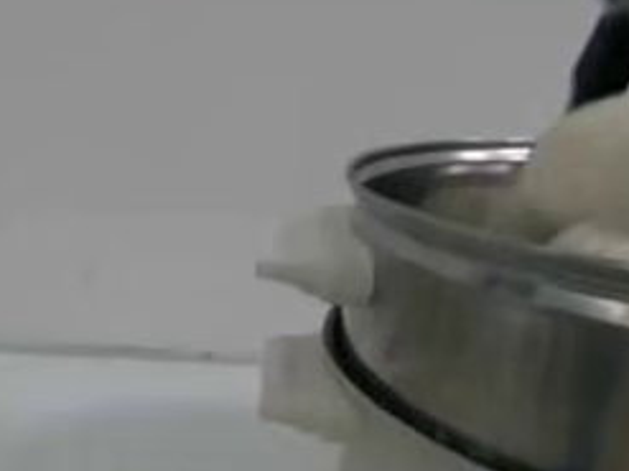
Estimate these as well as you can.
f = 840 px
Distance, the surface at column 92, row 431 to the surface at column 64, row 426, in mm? 21
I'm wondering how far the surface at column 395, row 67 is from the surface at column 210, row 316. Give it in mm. 245
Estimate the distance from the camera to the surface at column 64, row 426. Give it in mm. 565
